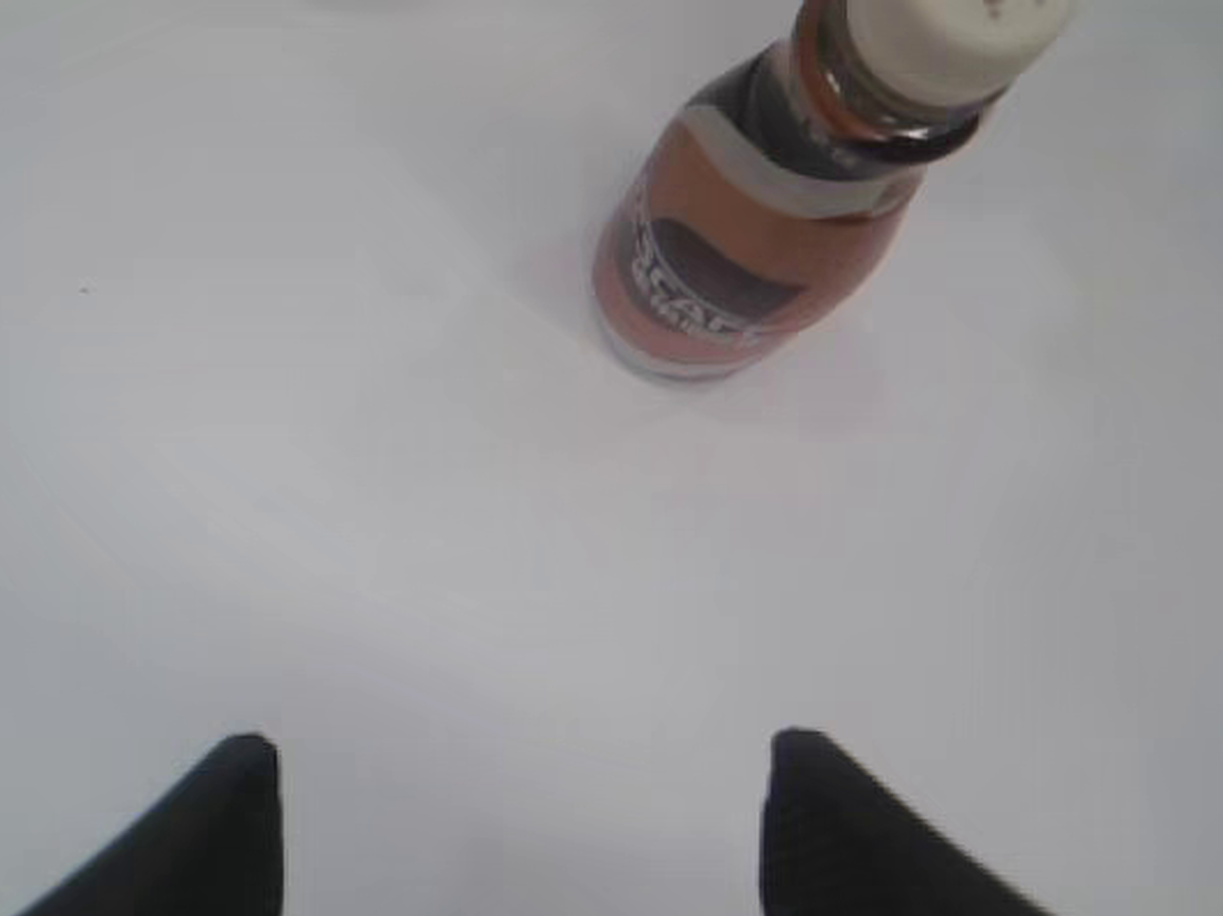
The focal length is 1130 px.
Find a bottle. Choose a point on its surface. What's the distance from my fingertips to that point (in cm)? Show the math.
Where the fingertips would meet: pixel (525, 816), depth ≈ 12.0 cm
Bottle: pixel (767, 201), depth ≈ 22.0 cm
Ahead = object depth − fingertip depth = 22.0 − 12.0 = 10.0 cm
Right of the fingertips ≈ 4.8 cm
Down from the fingertips ≈ -9.3 cm
Distance = √(ahead² + right² + down²) = √(10.0² + 4.8² + (-9.3)²) = 14.5 cm
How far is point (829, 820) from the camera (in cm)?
9.8
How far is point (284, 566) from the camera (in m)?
0.30
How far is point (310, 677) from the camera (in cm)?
29.7
